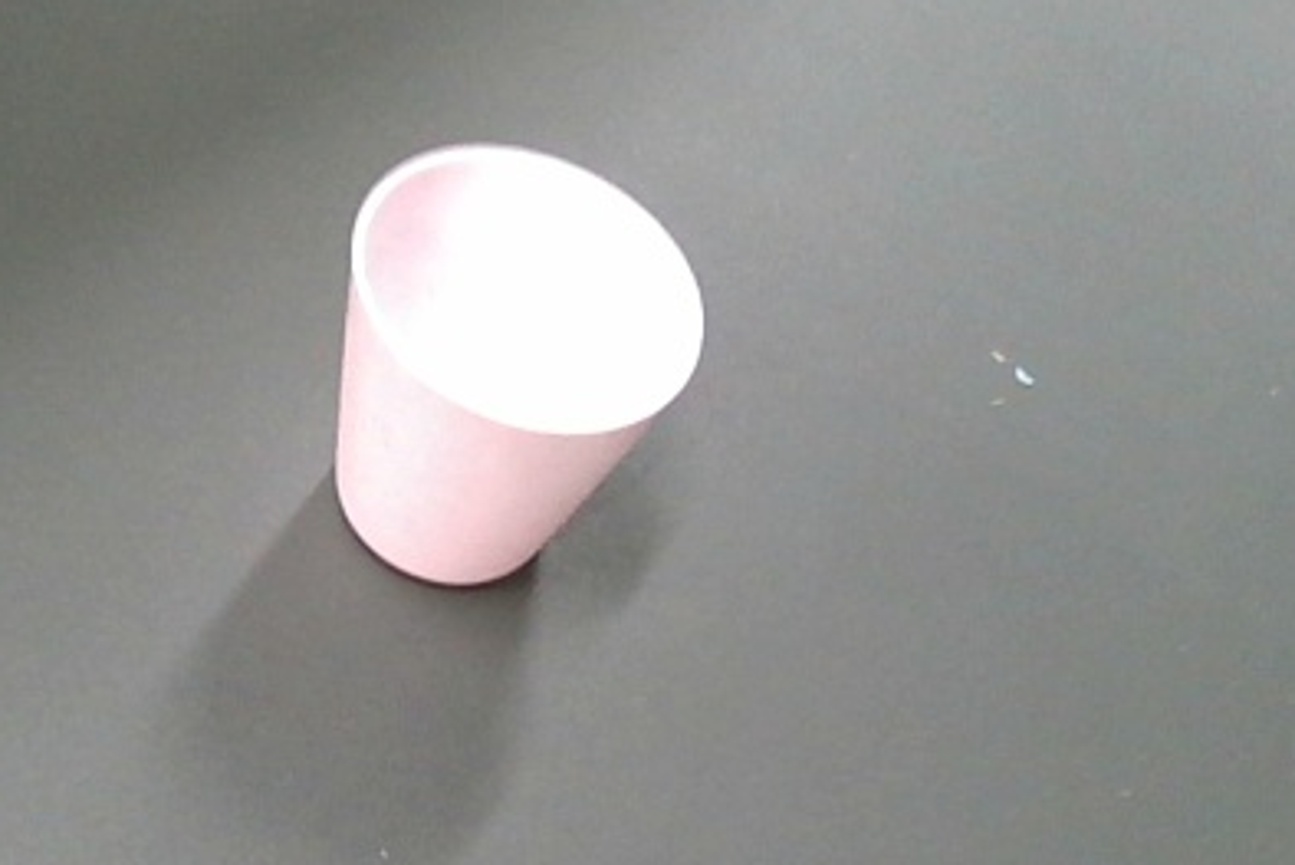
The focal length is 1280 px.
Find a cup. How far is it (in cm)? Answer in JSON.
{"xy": [527, 320], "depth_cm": 30.1}
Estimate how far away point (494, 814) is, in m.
0.289
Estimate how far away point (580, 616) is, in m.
0.324
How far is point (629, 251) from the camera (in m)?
0.284
